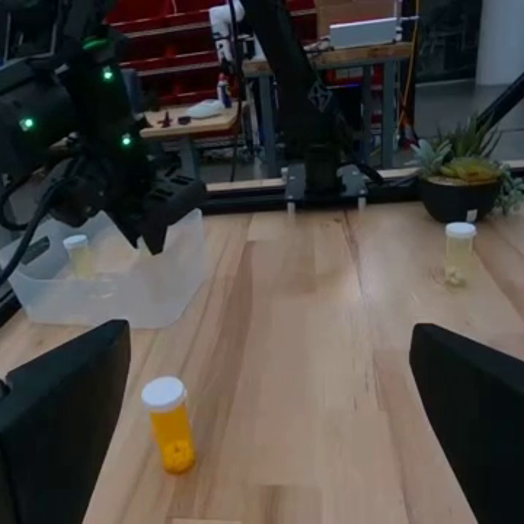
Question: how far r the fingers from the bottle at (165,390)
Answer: 19.5cm

